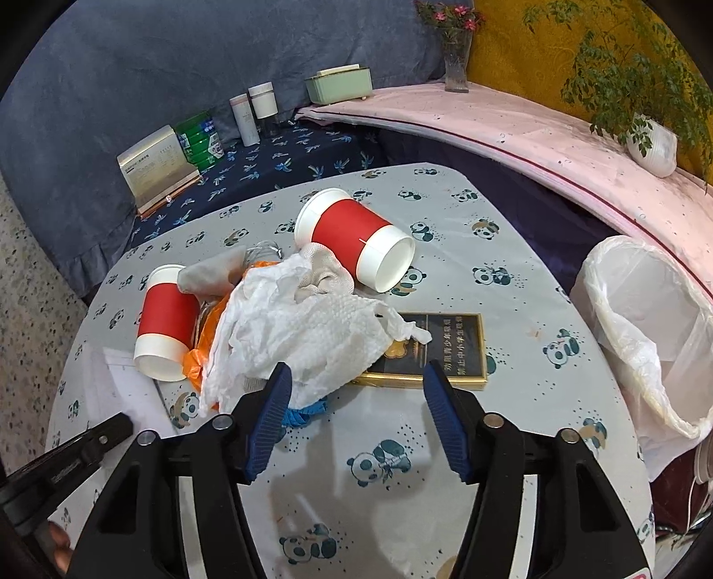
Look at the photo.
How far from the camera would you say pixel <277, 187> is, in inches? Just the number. 23.3
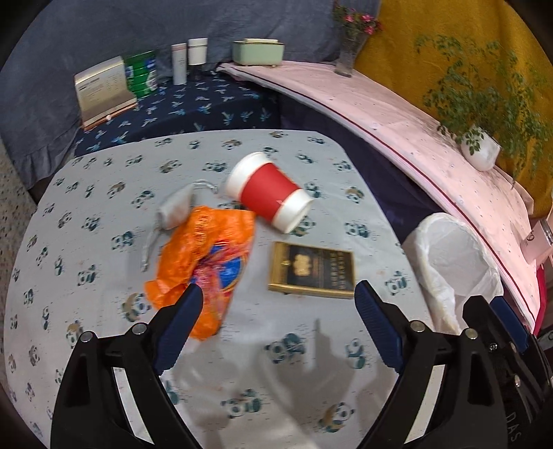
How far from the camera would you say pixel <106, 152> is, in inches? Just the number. 12.9
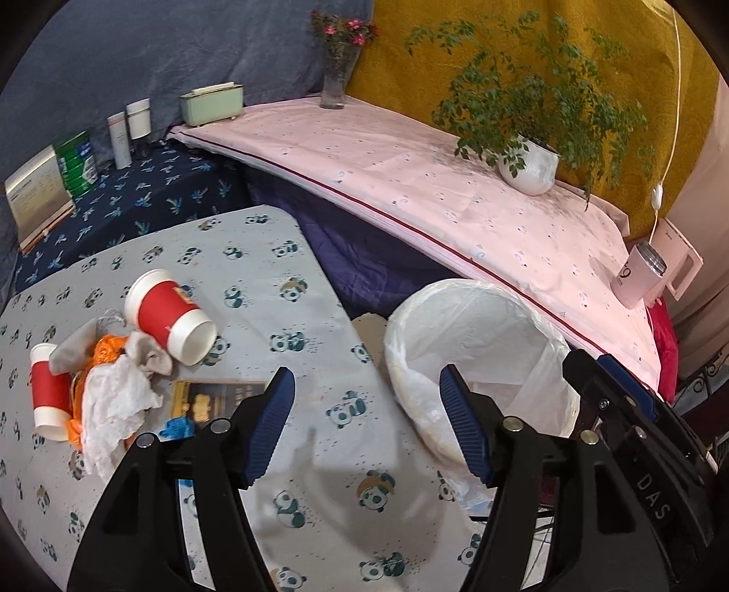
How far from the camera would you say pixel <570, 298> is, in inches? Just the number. 13.0
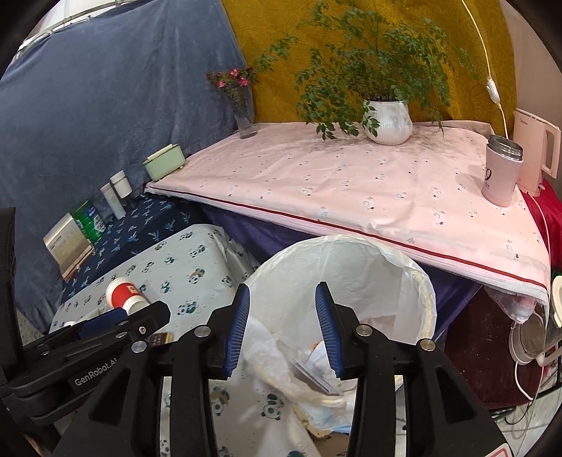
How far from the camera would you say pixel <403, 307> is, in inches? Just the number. 10.5
